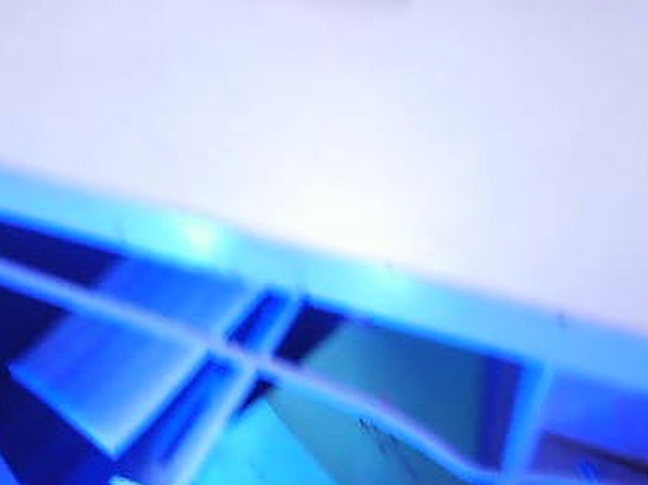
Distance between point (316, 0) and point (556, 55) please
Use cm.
8.6 centimeters.
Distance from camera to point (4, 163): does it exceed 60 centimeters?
No.
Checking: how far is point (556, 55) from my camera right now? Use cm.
28.7 centimeters.
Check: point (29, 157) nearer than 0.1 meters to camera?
No.
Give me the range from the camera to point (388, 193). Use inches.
9.7 inches.
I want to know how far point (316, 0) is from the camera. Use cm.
30.6 centimeters.
